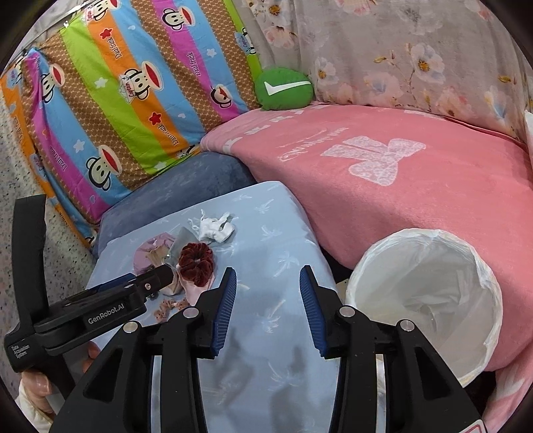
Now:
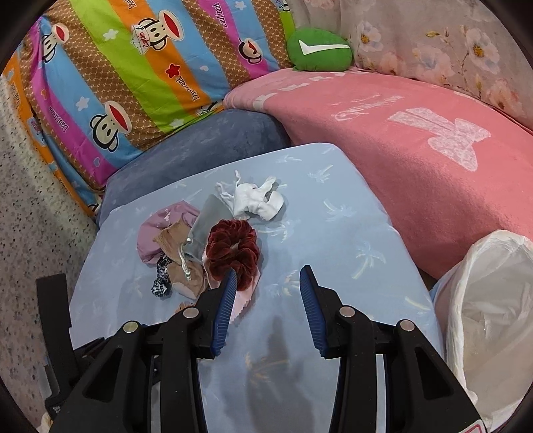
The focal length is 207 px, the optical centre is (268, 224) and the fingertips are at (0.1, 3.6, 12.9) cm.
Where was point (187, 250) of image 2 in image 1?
[167, 262]
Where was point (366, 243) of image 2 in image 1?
[287, 253]
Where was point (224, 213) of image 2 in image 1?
[192, 239]
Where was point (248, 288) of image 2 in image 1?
[205, 285]
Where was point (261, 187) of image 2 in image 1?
[219, 220]
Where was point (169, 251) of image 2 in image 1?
[156, 263]
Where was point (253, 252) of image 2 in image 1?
[208, 263]
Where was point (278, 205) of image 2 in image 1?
[228, 231]
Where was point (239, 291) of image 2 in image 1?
[199, 288]
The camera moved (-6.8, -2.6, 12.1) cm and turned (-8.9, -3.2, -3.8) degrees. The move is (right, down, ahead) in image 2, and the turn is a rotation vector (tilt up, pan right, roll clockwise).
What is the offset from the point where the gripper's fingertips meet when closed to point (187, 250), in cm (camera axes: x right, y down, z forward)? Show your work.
Match in image 1: (167, 262)
Lens distortion: too large to triangulate
Depth ≈ 21.4 cm
Right of the camera ≈ -8.8 cm
Down from the camera ≈ 2.9 cm
From the fingertips = (right, down, depth) − fingertips = (-8.8, 2.9, 21.4) − (0.1, 3.6, 12.9) = (-8.9, -0.7, 8.5) cm
Between the fingers? no
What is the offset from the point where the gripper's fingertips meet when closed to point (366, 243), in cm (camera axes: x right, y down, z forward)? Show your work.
Match in image 1: (287, 253)
Lens distortion: too large to triangulate
Depth ≈ 22.8 cm
Right of the camera ≈ 11.9 cm
Down from the camera ≈ 2.4 cm
From the fingertips = (right, down, depth) − fingertips = (11.9, 2.4, 22.8) − (0.1, 3.6, 12.9) = (11.8, -1.2, 9.9) cm
Between the fingers? no
